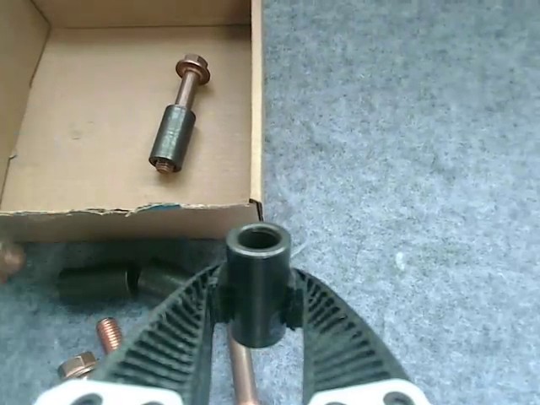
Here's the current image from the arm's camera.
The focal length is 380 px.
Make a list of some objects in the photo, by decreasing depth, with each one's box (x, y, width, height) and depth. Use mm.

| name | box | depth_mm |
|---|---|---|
| cardboard box | [0, 0, 262, 240] | 239 |
| copper flange bolt | [148, 54, 62, 120] | 203 |
| copper flange bolt | [0, 240, 25, 44] | 197 |
| copper flange bolt | [96, 317, 26, 37] | 182 |
| copper flange bolt | [227, 327, 34, 78] | 170 |

